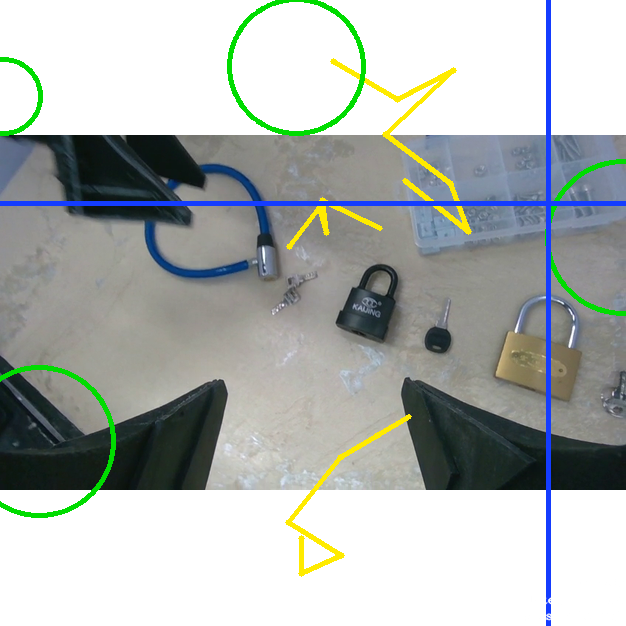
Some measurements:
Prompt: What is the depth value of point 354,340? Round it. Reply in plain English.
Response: It's 0.38 m away.

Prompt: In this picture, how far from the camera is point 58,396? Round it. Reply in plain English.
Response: It's about 0.46 m away.

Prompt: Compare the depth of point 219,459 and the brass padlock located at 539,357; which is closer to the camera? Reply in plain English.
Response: The brass padlock located at 539,357, I think.

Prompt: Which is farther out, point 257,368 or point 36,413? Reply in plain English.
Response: It would be point 36,413.

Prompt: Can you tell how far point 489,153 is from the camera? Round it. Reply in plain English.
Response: Close to 0.35 m.

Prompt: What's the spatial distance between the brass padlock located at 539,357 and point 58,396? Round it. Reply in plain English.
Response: Roughly 0.62 m.

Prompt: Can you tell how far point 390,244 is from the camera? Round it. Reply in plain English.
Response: Approximately 0.39 m.

